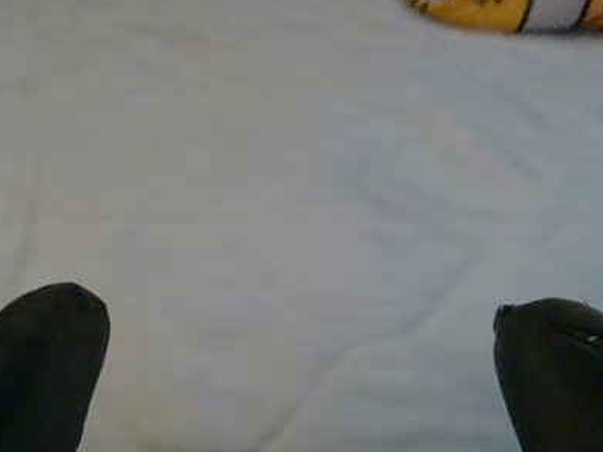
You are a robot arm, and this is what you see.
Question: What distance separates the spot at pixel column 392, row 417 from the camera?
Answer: 0.320 m or so.

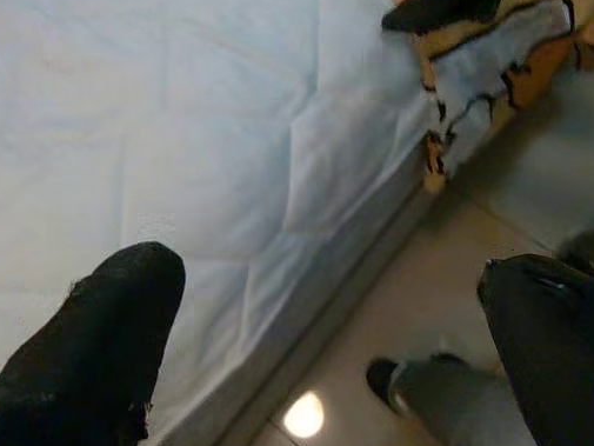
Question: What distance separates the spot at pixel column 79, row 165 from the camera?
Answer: 0.342 m or so.

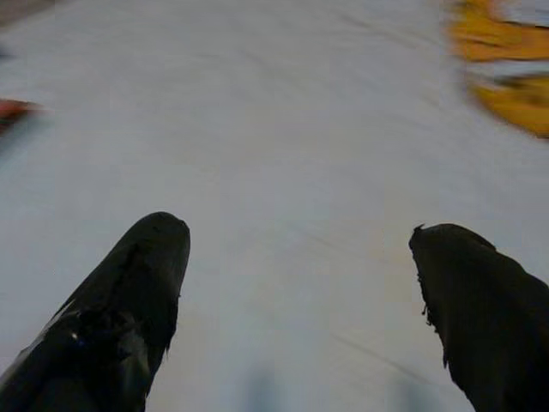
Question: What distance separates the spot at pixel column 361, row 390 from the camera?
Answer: 0.195 m or so.

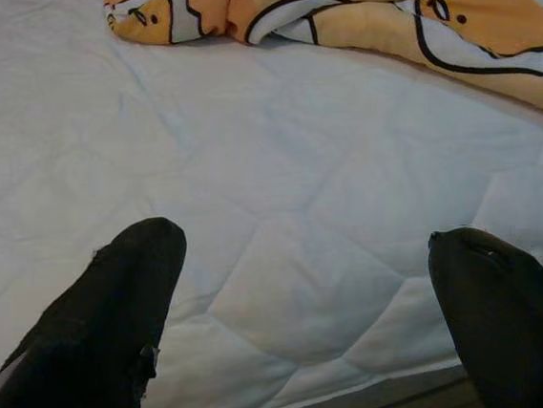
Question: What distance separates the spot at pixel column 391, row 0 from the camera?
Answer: 0.405 m or so.

